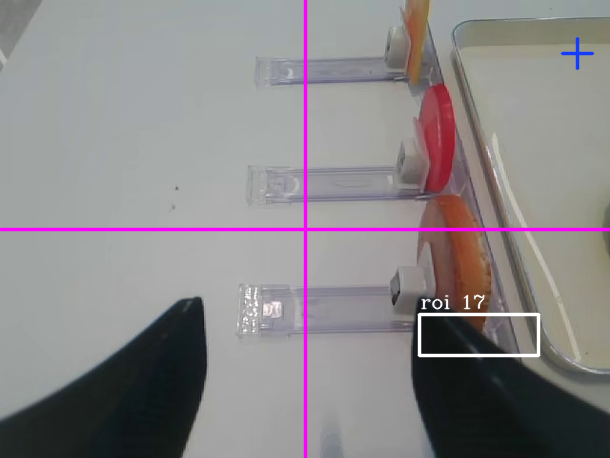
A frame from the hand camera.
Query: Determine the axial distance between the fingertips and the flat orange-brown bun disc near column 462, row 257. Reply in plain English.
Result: 112 mm or so.
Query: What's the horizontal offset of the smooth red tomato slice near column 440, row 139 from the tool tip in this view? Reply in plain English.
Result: 100 mm to the right, more or less.
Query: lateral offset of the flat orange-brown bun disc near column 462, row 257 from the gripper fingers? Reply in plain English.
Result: 81 mm to the right.
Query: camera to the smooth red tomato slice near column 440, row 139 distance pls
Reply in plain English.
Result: About 346 mm.
